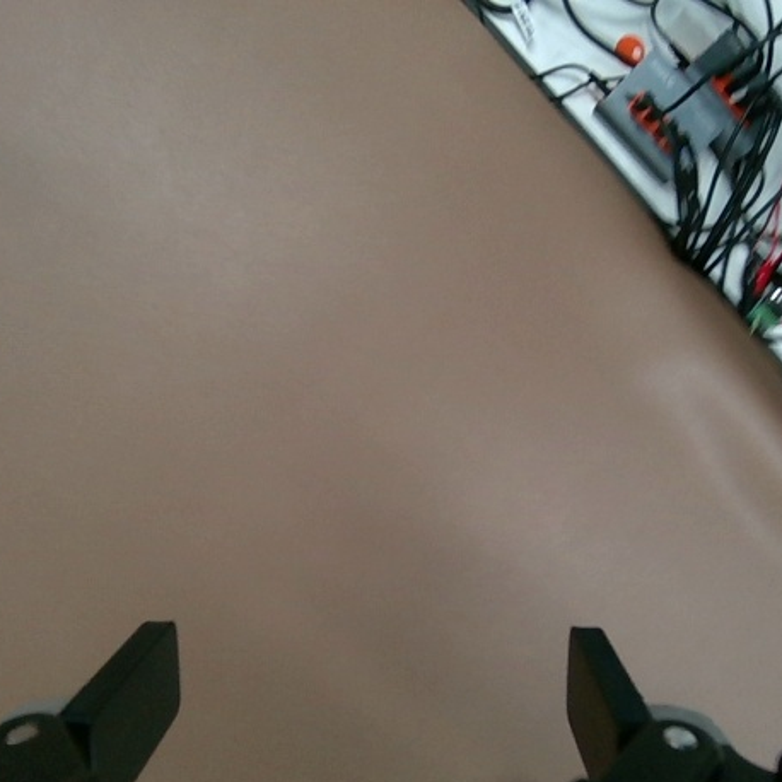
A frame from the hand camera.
- I need the approach-axis distance from the fingertips to the bare brown matte table cover @ [292, 374]. I need it in mm. Answer in JSON.
- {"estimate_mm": 396}
- For the next grasp on the bare brown matte table cover @ [292, 374], shift left or shift right? Answer in JSON.
- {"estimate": "left"}
